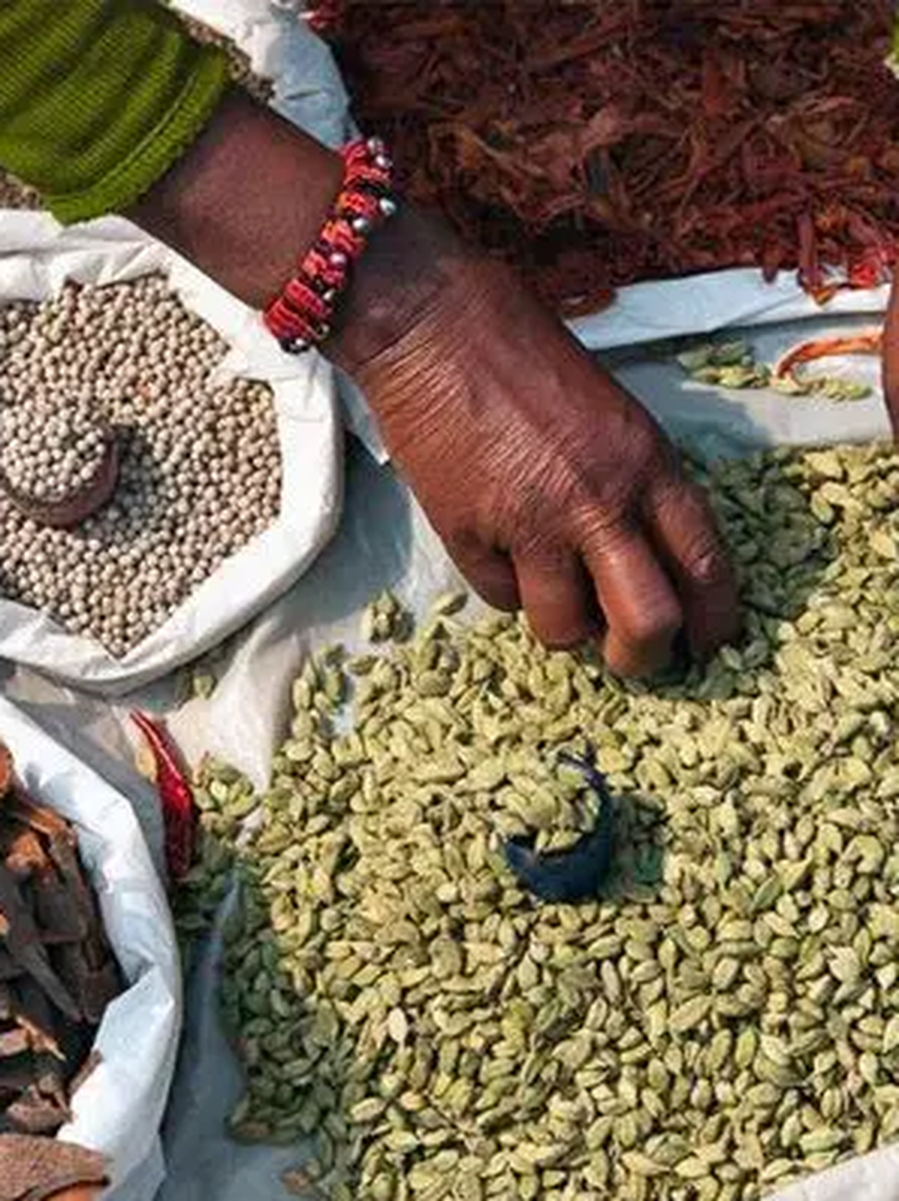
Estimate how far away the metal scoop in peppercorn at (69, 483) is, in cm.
244.7
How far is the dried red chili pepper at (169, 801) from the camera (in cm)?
239.6
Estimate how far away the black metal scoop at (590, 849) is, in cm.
213.5
